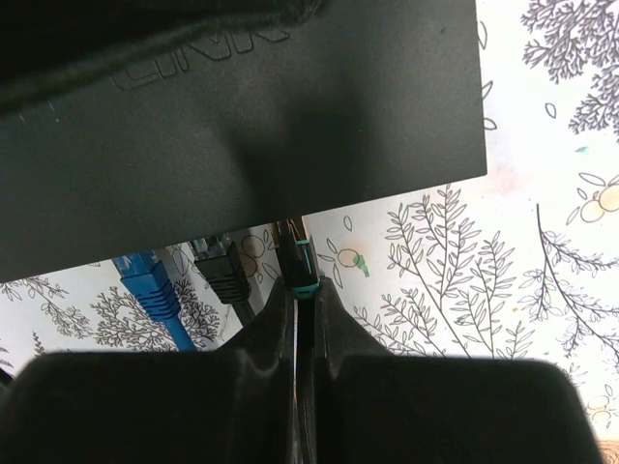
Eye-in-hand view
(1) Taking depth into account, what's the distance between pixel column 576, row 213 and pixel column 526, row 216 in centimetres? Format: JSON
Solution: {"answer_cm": 1.7}
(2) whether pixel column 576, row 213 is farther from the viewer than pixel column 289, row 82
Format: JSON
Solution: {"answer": true}
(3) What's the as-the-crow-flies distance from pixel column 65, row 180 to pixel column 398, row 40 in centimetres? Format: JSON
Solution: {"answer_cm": 9.6}
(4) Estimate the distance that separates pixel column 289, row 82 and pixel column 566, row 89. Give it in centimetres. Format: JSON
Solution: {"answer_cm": 8.7}
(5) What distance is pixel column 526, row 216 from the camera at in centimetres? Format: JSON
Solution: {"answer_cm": 13.4}
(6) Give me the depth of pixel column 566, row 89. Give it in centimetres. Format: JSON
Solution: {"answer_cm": 11.5}
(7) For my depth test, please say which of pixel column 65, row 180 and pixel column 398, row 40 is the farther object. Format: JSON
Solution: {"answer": "pixel column 65, row 180"}
